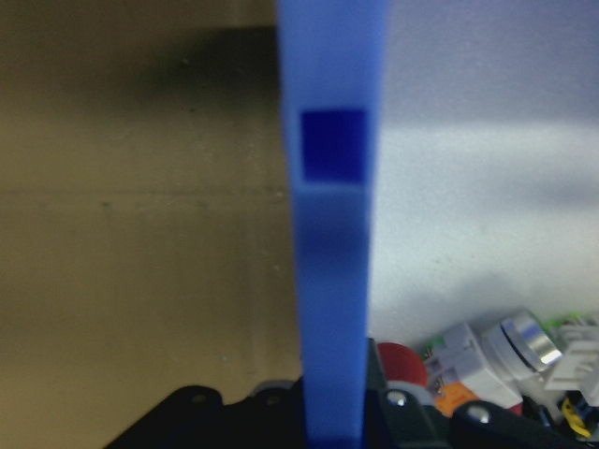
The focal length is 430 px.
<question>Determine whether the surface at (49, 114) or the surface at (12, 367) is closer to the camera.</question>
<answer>surface at (49, 114)</answer>
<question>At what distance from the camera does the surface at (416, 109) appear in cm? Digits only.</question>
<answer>24.3</answer>
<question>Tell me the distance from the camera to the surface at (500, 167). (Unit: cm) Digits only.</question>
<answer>26.0</answer>
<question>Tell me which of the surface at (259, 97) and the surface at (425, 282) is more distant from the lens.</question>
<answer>surface at (425, 282)</answer>
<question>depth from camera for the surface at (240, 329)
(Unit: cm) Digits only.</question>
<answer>31.5</answer>
